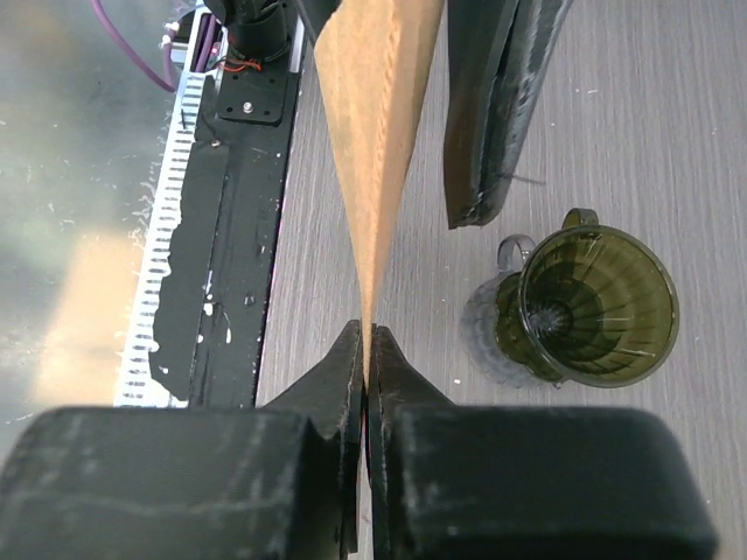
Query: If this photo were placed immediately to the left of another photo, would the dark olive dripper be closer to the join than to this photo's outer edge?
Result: yes
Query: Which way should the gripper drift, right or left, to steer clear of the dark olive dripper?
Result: left
